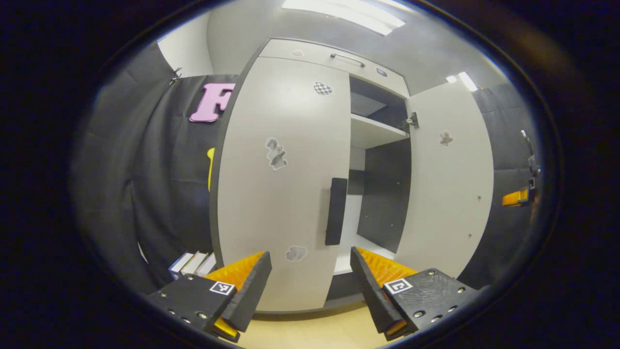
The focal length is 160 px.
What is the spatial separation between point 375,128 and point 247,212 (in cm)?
42.8

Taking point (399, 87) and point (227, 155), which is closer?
point (227, 155)

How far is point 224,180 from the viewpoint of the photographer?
282 millimetres

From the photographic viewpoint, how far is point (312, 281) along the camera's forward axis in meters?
0.328

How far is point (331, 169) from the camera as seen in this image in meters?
0.346

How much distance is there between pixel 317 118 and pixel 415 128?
13.21 inches

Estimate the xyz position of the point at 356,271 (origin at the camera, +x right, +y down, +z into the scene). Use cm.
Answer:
(4.4, 10.0, 11.4)

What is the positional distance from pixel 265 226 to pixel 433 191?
0.449 metres

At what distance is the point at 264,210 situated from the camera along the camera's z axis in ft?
0.994

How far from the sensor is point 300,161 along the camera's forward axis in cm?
32.6

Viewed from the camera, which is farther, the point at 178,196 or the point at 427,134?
the point at 178,196

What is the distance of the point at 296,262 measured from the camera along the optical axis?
1.044 feet

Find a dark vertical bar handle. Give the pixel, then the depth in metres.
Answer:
(335, 211), 0.306 metres

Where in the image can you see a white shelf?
(376, 133)

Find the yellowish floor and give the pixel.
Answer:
[310,334]

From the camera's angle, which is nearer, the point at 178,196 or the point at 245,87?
the point at 245,87

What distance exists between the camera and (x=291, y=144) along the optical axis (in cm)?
32.2

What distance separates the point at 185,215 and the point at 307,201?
2.667ft

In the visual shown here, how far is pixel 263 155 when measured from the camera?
0.305 m

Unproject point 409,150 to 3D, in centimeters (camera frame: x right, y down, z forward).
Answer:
(33.5, -9.8, 43.5)

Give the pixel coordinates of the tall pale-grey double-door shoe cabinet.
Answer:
[310, 53]
